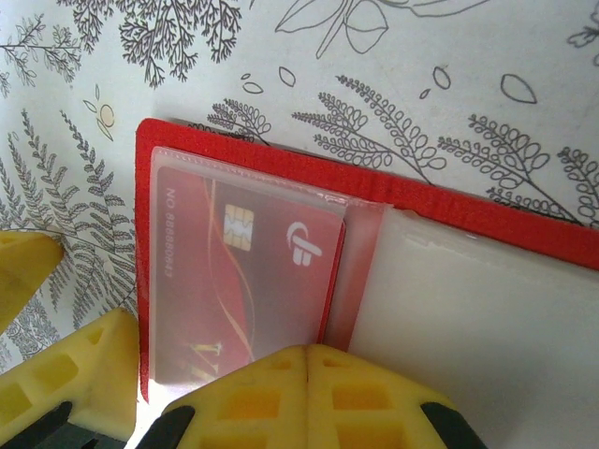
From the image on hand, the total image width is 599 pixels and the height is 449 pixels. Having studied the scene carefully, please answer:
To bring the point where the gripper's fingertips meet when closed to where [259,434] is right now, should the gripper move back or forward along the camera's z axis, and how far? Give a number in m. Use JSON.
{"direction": "back", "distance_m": 0.035}

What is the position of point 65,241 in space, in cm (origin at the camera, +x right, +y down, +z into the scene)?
(-10.1, 0.8, 15.5)

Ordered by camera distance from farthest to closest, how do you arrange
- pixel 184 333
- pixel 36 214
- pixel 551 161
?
pixel 36 214 > pixel 184 333 > pixel 551 161

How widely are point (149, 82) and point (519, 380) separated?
119mm

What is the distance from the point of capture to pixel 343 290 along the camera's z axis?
0.083m

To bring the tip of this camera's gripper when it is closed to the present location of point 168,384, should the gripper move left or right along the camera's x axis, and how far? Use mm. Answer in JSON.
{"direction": "left", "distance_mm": 46}

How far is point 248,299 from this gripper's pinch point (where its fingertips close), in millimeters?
22

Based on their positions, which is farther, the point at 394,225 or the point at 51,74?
the point at 51,74

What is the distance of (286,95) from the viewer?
0.086m

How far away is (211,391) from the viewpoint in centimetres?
6.8

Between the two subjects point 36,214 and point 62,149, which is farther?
point 36,214

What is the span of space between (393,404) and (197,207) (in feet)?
0.214

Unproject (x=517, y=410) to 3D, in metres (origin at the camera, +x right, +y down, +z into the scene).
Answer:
(0.041, 0.036, 0.069)

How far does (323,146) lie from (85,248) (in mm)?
117

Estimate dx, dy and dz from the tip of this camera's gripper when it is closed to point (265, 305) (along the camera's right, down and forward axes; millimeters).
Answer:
(-11, -15, 1)

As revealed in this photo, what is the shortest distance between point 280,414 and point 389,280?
0.109 ft

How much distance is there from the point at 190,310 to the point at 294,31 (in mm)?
80

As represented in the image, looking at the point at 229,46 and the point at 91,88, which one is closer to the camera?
the point at 229,46

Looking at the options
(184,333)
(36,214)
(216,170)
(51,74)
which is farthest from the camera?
(36,214)

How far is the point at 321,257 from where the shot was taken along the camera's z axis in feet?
0.272

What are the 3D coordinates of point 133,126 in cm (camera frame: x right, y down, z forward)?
(-5.4, -3.1, 11.6)

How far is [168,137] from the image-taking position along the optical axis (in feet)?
0.324

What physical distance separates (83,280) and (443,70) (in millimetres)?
157

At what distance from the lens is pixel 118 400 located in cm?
11.3

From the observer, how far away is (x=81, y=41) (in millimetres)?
120

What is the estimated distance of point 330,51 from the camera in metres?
0.078

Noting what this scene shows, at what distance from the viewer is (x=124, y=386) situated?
0.387 feet
